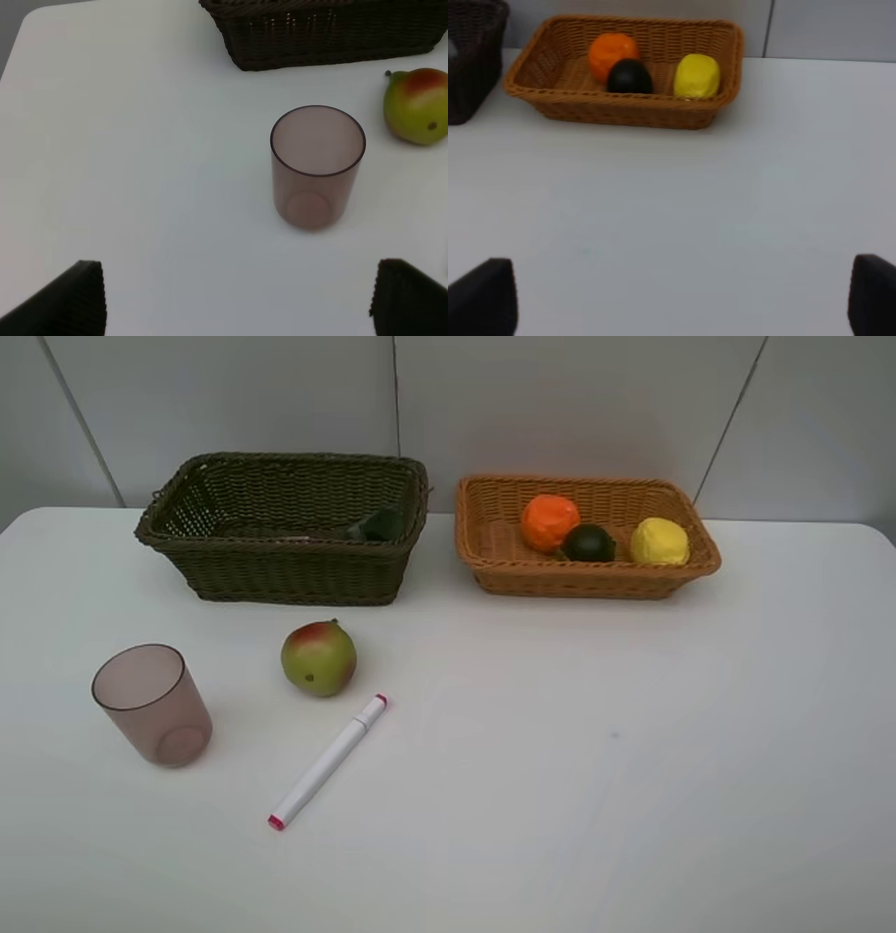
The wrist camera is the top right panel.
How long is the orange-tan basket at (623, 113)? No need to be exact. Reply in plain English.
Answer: It's about 29cm long.
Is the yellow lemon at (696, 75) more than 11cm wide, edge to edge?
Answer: no
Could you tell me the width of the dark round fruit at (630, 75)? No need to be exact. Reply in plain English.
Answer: 5cm or so.
